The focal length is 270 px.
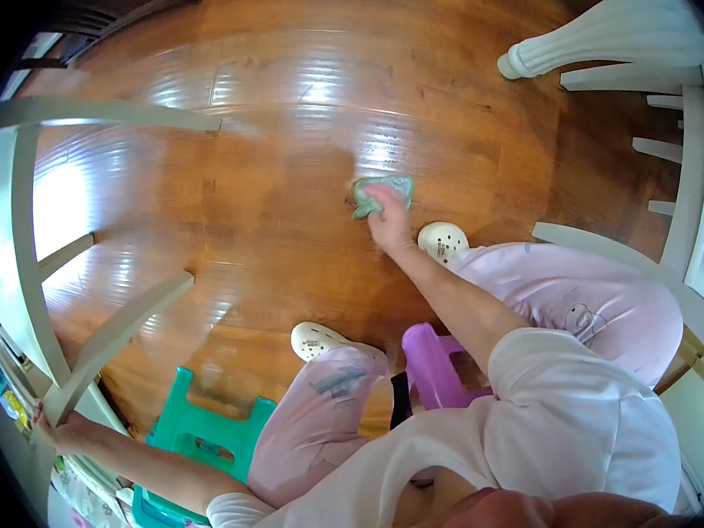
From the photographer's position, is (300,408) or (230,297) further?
(230,297)

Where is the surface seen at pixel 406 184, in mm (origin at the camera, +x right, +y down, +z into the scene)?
(101, -154, 497)

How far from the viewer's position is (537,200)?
51.4 centimetres

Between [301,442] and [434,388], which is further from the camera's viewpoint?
[434,388]

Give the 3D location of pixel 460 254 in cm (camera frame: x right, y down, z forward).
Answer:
(21.4, -2.0, 50.6)

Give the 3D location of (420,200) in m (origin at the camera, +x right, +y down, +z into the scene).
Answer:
(0.134, -0.126, 0.513)

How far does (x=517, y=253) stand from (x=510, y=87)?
0.377m

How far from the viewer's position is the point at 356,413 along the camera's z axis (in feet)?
1.414

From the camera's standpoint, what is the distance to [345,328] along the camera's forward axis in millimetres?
624

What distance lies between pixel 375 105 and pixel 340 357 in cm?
52.2

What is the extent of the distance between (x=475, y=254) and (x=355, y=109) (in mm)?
367

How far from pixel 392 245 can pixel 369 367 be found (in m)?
0.297

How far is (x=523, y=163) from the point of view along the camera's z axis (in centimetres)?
48.3

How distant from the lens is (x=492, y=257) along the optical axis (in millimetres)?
435

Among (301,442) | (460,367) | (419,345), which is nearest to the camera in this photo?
(301,442)

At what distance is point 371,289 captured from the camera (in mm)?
577

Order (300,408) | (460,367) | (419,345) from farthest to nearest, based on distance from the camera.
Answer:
(419,345)
(460,367)
(300,408)

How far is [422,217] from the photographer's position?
528 millimetres

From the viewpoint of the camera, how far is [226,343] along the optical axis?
2.177ft

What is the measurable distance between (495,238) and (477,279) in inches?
6.51

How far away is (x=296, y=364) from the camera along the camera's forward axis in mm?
671

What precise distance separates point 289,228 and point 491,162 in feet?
1.447
